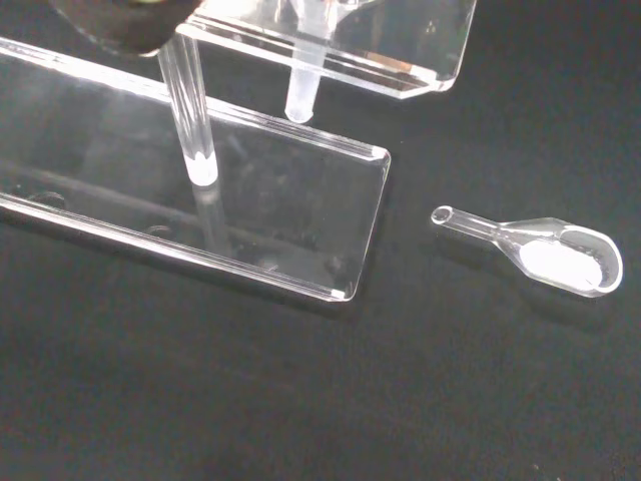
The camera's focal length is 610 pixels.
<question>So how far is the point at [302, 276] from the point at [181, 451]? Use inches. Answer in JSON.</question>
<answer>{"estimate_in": 4.2}</answer>
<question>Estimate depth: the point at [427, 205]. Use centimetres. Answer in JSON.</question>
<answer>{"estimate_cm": 35.3}</answer>
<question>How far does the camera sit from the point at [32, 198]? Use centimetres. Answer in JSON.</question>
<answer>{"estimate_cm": 33.1}</answer>
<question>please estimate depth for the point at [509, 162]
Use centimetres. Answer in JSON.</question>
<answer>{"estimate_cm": 36.8}</answer>
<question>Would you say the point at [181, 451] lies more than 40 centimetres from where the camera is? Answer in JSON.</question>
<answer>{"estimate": false}</answer>
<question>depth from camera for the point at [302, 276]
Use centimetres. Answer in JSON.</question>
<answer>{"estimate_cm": 33.0}</answer>
